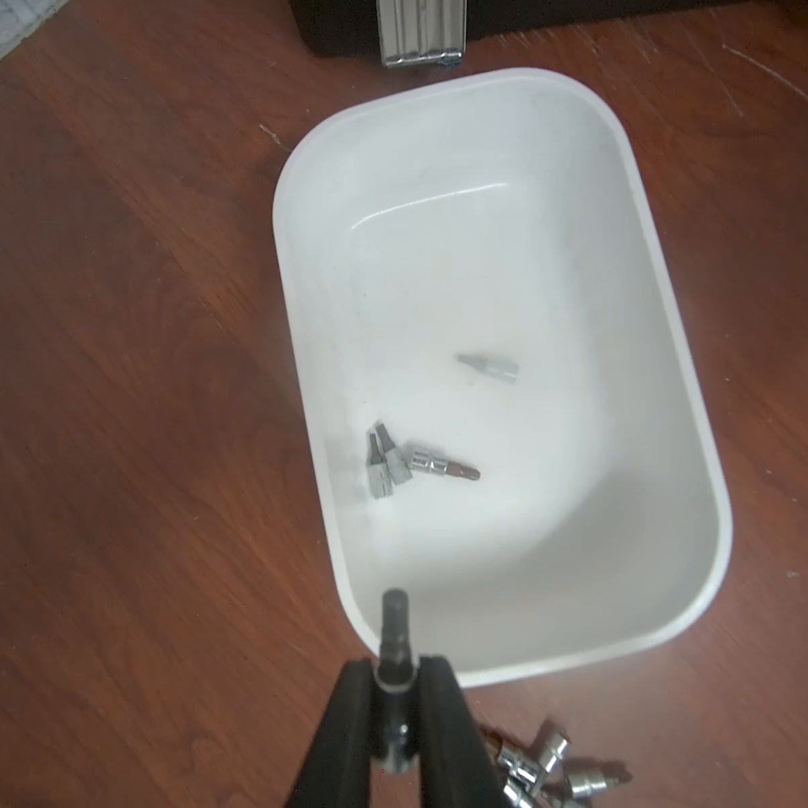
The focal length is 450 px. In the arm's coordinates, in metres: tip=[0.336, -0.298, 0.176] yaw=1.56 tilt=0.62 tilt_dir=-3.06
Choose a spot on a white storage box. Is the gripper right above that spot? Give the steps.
White storage box: pixel (461, 244)
Going straight down, the gripper lands at: (401, 667)
Offset right in the picture ≈ 0.026 m
Offset up in the picture ≈ 0.170 m
Picture right, in the arm's axes = (cos(yaw), sin(yaw)) = (cos(1.56), sin(1.56)) = (0.011, 1.000)
Picture up, in the arm's axes = (-sin(yaw), cos(yaw)) = (-1.000, 0.011)
Move = offset right * picture right + offset up * picture up = 0.026 * (0.011, 1.000) + 0.170 * (-1.000, 0.011) = (-0.170, 0.028) m
Goal = tip + move = (0.336, -0.298) + (-0.170, 0.028) = (0.166, -0.270) m
Distance to move = sqrt((-0.170)^2 + 0.028^2) = 0.172 m
Lined up (within 0.02 m)? 0.172 >= 0.02, so no
